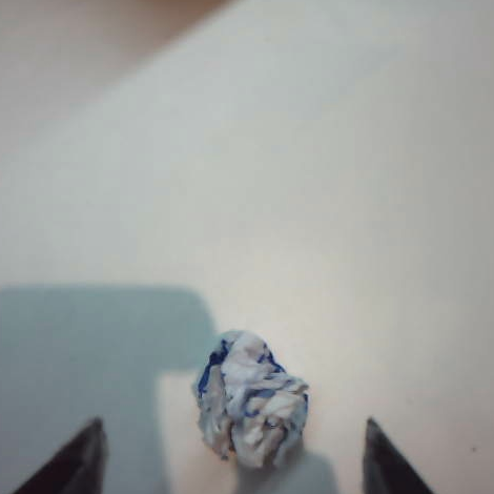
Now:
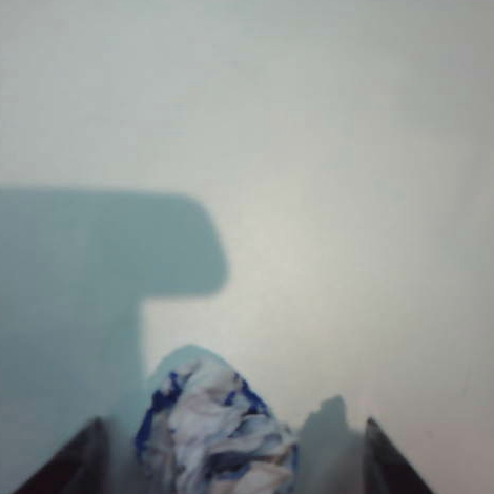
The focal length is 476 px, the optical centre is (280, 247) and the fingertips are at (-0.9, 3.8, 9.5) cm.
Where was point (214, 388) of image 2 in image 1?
[251, 348]
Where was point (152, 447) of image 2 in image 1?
[210, 388]
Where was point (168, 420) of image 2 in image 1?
[221, 368]
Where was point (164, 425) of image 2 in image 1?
[218, 371]
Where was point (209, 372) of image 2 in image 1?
[248, 338]
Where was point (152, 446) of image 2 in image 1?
[210, 387]
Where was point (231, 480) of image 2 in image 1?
[263, 398]
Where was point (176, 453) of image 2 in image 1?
[226, 390]
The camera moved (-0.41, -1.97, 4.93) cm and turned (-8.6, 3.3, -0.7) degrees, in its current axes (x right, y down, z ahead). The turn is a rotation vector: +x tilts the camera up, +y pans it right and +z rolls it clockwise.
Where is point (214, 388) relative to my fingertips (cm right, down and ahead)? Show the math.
Same point in image 1: (251, 348)
Lens distortion: small
Corrected for the turn = (251, 348) rotated by (8.6, -3.3, 0.7) degrees = (223, 275)
Shift in y = 275 − 388 = -113 px
Pixels from centre = 275 − 247 = 28 px
Depth = (focal length × move down − pixels from centre × move ahead) ÷ shift = (476 × (-1.97) − 28 × 4.93) ÷ (-113) = (-937.72 − 138.04) ÷ (-113) = -1075.76 ÷ (-113) = 9.5 cm
Right of the camera = (x − centre x) × depth ÷ focal length = (214 − 280) × 9.5 ÷ 476 = -1.3 cm
Down from the camera = (y − centre y) × depth ÷ focal length = (388 − 247) × 9.5 ÷ 476 = 2.8 cm
From the fingertips = (right, down, depth) − fingertips = (-1.3, 2.8, 9.5) − (-0.9, 3.8, 9.5) = (-0.4, -1.0, 0.0) cm
Between the fingers? maybe
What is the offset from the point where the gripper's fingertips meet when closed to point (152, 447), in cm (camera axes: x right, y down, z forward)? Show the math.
Same point in image 1: (210, 388)
Lens distortion: small
Corrected for the turn = (210, 388) rotated by (8.6, -3.3, 0.7) degrees = (183, 313)
Shift in y = 313 − 447 = -134 px
Pixels from centre = 313 − 247 = 66 px
Depth = (focal length × move down − pixels from centre × move ahead) ÷ shift = (476 × (-1.97) − 66 × 4.93) ÷ (-134) = (-937.72 − 325.38) ÷ (-134) = -1263.1 ÷ (-134) = 9.4 cm
Right of the camera = (x − centre x) × depth ÷ focal length = (152 − 280) × 9.4 ÷ 476 = -2.5 cm
Down from the camera = (y − centre y) × depth ÷ focal length = (447 − 247) × 9.4 ÷ 476 = 3.9 cm
From the fingertips = (right, down, depth) − fingertips = (-2.5, 3.9, 9.4) − (-0.9, 3.8, 9.5) = (-1.6, 0.1, -0.1) cm
Between the fingers? yes
